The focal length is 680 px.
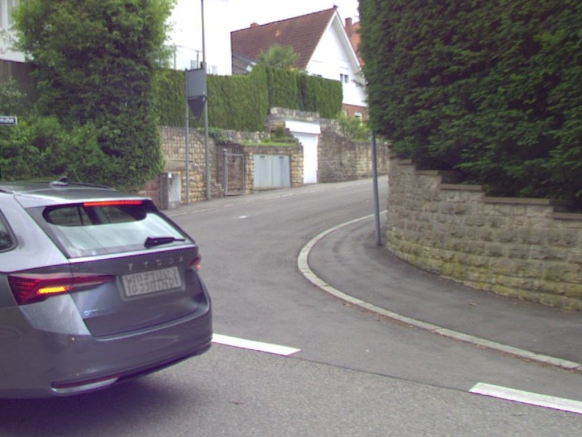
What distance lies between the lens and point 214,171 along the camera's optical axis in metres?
24.0

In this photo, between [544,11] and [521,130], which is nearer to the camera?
[544,11]

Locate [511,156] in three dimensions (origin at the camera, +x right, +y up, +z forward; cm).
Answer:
(251, 72, 847)

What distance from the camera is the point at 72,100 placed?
19058 millimetres

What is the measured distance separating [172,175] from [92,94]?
13.0 feet

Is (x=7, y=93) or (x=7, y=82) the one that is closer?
(x=7, y=93)

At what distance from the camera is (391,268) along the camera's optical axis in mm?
10132

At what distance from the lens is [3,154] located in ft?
55.0

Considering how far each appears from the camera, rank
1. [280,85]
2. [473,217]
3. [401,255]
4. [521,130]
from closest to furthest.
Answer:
[521,130], [473,217], [401,255], [280,85]

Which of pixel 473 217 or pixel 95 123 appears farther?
pixel 95 123

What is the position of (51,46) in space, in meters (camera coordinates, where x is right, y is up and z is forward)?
(-6.74, 4.69, 18.17)

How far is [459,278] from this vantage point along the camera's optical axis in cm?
901

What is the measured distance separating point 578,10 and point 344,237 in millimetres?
6666

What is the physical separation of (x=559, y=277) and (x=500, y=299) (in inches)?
30.1

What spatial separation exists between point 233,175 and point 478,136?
1583 centimetres

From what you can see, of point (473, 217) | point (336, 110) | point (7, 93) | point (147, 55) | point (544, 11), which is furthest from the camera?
point (336, 110)

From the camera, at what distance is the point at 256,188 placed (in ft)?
79.4

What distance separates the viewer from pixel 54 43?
59.5 ft

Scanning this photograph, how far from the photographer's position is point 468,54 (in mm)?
8495

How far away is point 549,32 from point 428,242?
3201 mm

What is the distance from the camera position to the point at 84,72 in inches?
731

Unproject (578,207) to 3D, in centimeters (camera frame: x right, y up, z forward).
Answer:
(305, 13, 802)

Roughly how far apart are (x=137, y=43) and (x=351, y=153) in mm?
15311
